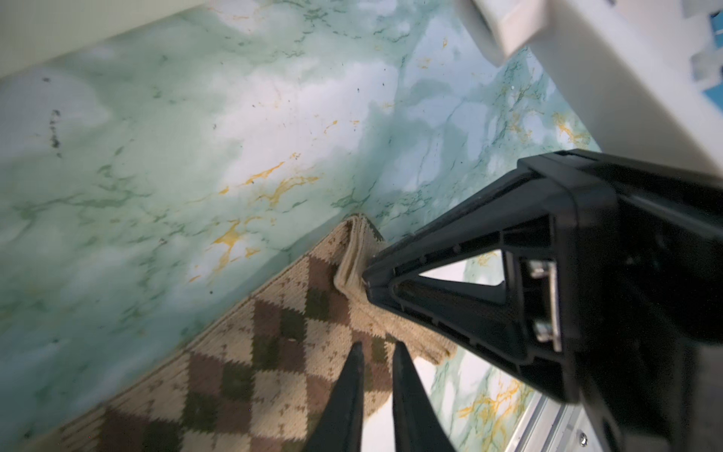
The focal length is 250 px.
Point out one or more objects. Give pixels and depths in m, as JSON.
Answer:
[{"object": "socks", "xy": [254, 352], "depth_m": 0.103}]

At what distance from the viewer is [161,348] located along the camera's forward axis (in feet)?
0.311

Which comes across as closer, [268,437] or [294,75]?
[268,437]

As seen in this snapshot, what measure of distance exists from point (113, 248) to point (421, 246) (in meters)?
0.111

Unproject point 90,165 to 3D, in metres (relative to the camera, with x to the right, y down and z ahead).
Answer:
(-0.100, -0.014, 0.088)

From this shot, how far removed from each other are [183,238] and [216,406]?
0.200ft

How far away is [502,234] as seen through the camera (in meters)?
0.079

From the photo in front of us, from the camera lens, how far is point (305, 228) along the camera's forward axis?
0.405ft

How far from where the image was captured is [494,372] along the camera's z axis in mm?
183

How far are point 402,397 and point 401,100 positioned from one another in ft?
0.465

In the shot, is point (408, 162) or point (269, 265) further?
point (408, 162)

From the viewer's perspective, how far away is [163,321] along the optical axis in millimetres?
96

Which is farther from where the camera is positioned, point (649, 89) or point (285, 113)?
point (285, 113)

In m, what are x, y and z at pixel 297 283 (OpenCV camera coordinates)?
(-0.036, 0.031, 0.115)

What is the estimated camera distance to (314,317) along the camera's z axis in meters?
0.115

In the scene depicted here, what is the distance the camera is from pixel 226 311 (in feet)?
0.346

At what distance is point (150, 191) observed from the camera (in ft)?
0.314

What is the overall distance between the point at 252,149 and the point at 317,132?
32 millimetres
